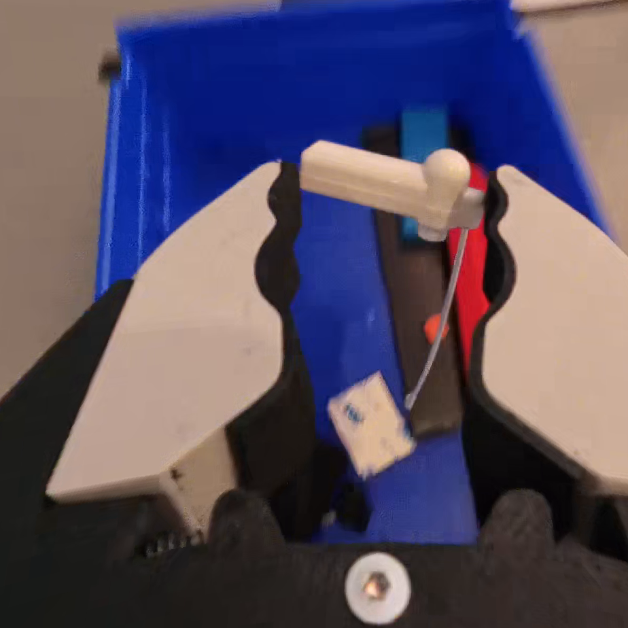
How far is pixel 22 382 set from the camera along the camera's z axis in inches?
3.24

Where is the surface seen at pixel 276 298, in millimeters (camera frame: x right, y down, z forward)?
(-5, -4, 100)

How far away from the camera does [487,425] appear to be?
0.073 m

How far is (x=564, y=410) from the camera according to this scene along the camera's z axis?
0.229ft

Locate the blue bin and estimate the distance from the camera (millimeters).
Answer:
(307, 77), 310 millimeters

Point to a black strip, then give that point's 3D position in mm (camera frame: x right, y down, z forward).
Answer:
[414,324], at (60, 4, 314)

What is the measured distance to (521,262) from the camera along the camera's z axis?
9.1 cm

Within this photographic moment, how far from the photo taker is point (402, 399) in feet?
1.014

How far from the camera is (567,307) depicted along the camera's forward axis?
0.270 feet

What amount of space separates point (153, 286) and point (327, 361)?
0.753 feet

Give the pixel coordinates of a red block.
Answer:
[474, 261]

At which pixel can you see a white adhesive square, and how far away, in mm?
(370,427), 303 mm

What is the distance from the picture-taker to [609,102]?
34.2 cm

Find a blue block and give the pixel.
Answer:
(423,141)

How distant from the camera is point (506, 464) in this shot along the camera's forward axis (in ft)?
0.241

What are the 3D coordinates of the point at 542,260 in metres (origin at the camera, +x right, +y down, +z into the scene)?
(0.041, -0.009, 0.091)

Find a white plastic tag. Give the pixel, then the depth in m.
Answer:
[389,185], 0.131 m
